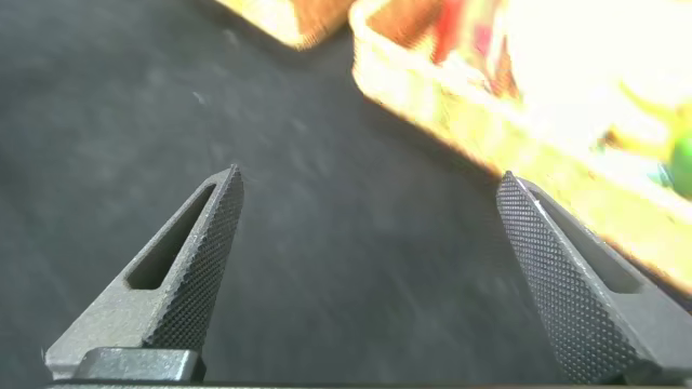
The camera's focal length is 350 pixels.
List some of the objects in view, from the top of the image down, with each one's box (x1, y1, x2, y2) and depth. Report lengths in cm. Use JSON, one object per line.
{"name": "yellow basket", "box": [349, 0, 692, 295], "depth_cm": 23.1}
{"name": "red package", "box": [432, 0, 466, 65], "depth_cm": 30.7}
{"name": "yellow object", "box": [611, 83, 692, 163], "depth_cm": 25.1}
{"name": "green object", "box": [648, 163, 673, 188], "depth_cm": 25.2}

